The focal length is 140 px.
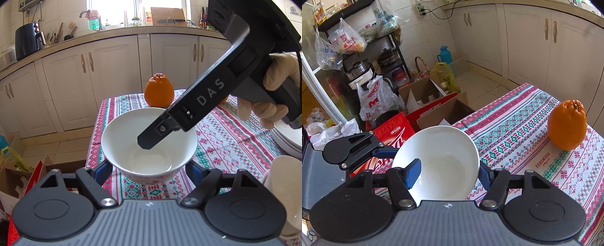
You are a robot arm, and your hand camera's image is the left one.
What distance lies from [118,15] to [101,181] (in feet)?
5.036

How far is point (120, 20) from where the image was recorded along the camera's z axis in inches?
42.78

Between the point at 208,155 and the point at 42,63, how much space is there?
1.156 meters

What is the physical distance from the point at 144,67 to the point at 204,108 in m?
0.965

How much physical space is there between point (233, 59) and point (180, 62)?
1.018 m

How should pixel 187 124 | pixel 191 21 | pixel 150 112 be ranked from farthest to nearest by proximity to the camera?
1. pixel 191 21
2. pixel 150 112
3. pixel 187 124

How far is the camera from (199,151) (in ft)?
0.785

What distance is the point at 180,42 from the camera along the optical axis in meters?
0.873

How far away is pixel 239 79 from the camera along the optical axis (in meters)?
0.069

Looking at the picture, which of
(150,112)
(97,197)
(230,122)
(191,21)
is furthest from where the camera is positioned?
(191,21)

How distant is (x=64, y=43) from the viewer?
69.4 cm

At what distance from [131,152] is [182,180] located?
0.282ft

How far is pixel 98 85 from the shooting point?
37.58 inches

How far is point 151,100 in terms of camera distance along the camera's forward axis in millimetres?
353

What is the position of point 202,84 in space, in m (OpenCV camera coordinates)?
(0.030, -0.025, 0.076)

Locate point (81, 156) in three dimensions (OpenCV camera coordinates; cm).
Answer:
(-54.3, 22.3, 101.0)

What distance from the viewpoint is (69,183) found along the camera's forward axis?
0.085m

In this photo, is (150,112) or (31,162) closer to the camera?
(150,112)

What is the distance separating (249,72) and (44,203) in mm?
131

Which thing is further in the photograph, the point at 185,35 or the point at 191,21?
the point at 191,21

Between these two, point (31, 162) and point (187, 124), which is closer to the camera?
point (187, 124)

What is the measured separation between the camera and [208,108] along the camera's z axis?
0.257ft

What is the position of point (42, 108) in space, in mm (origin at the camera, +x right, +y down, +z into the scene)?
(-906, -163, 924)
